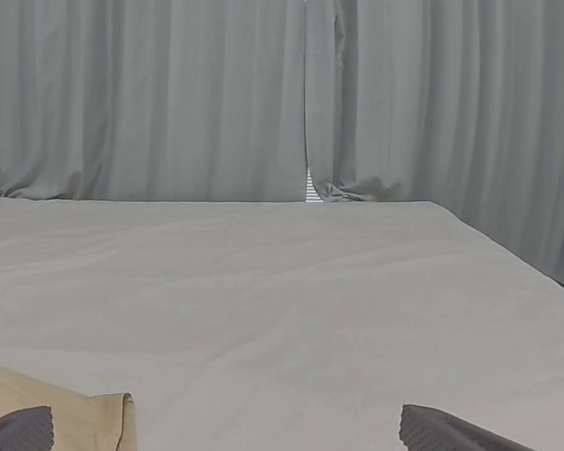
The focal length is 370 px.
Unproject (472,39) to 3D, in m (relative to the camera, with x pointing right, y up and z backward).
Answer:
(0.765, 0.717, -1.325)

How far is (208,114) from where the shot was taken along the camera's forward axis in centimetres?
137.2

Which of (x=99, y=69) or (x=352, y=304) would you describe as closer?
(x=352, y=304)

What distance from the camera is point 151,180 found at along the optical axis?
1.443 m

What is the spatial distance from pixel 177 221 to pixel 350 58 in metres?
0.861

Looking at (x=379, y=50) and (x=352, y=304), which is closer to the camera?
(x=352, y=304)

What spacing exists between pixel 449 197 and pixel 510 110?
441mm

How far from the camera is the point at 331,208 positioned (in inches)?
54.71

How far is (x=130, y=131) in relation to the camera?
1.354 m

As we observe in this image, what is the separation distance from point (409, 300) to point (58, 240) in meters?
0.924

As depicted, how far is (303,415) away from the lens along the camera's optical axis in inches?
17.40

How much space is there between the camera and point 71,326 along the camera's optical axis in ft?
1.907

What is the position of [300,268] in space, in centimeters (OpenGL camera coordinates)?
(4.5, -9.9, -87.4)

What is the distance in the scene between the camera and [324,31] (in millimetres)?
1282

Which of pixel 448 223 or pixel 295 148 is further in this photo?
pixel 295 148

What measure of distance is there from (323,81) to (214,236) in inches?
28.68

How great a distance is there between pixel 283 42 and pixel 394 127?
0.529m

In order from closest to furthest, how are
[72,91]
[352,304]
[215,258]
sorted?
[352,304]
[215,258]
[72,91]

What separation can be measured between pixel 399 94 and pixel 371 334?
1.048m

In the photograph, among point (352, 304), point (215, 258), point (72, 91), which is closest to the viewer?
point (352, 304)

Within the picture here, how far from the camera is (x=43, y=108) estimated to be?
4.172 feet

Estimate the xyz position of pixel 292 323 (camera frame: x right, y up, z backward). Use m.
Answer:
(0.021, -0.170, -0.649)

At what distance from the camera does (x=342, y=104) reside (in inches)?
55.47
